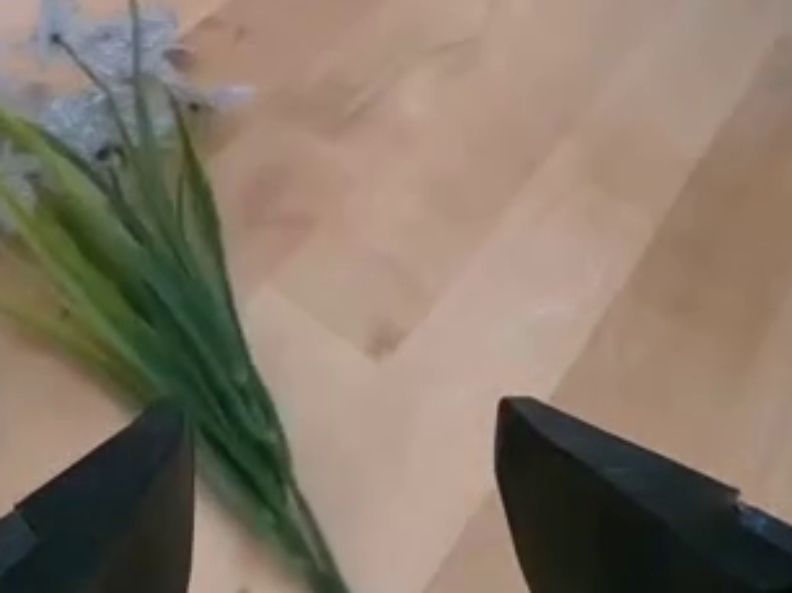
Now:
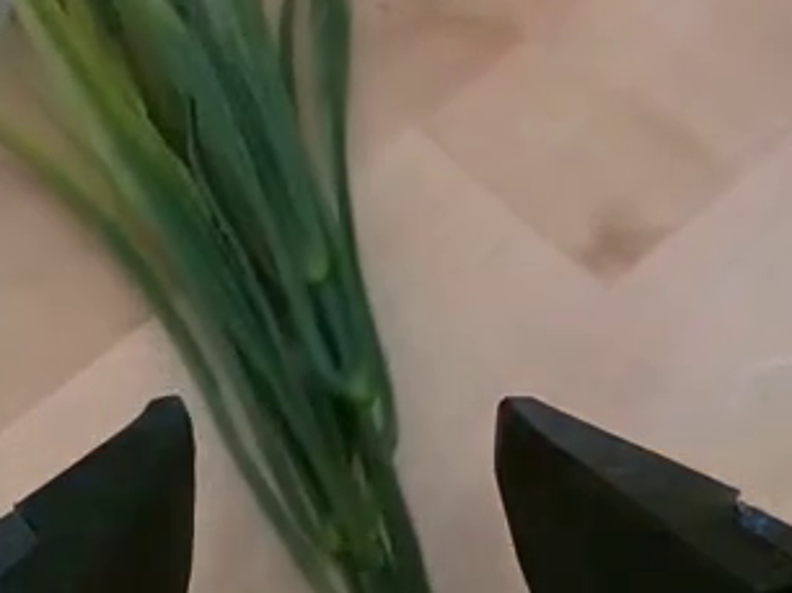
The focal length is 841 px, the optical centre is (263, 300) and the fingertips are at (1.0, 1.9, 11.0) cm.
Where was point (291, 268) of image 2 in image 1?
[226, 377]
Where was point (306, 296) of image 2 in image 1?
[237, 393]
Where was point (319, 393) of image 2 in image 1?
[252, 442]
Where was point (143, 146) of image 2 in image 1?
[119, 313]
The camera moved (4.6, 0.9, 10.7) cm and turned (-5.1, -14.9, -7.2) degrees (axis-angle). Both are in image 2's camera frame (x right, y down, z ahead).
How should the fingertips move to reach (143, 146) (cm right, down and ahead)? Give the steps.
In image 1: (119, 313)
Lens distortion: small
Without the rotation = (119, 313) rotated by (5.1, 14.9, 7.2) degrees = (343, 234)
Shift in x = 343 - 143 = 200 px
Pixels from centre = 343 - 263 = 80 px
Depth = (focal length * move right - pixels from centre * move ahead) / shift = (841 * 4.6 - 80 * 10.7) / 200 = (3868.6 - 856) / 200 = 3012.6 / 200 = 15.1 cm
Right of the camera = (x - centre x) * depth / focal length = (143 - 263) * 15.1 / 841 = -2.2 cm
Down from the camera = (y - centre y) * depth / focal length = (146 - 300) * 15.1 / 841 = -2.8 cm
From the fingertips = (right, down, depth) - fingertips = (-2.2, -2.8, 15.1) - (1.0, 1.9, 11.0) = (-3.2, -4.7, 4.1) cm
Would closing now pinch that exact spot? no
